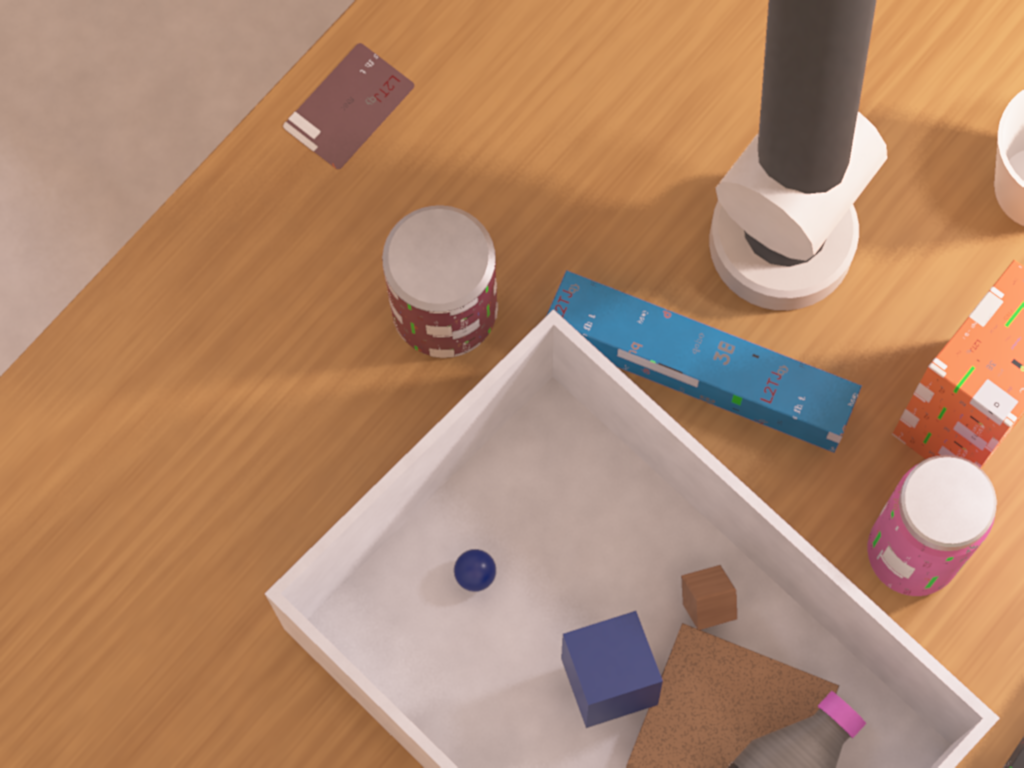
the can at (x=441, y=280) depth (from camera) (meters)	1.55
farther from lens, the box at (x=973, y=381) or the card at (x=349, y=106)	card
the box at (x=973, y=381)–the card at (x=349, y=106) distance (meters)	0.51
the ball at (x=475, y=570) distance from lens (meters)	1.57
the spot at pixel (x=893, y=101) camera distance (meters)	1.70
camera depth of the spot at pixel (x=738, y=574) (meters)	1.60
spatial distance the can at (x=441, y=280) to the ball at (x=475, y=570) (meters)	0.19
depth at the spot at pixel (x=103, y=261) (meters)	2.39
